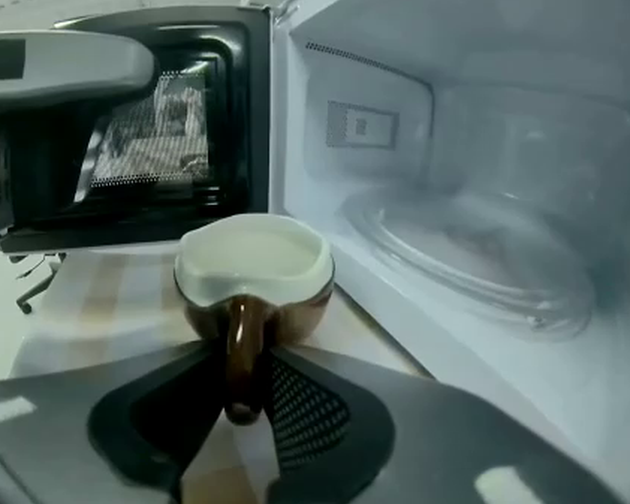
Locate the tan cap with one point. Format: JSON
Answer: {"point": null}
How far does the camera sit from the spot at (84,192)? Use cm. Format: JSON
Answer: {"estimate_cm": 9.4}
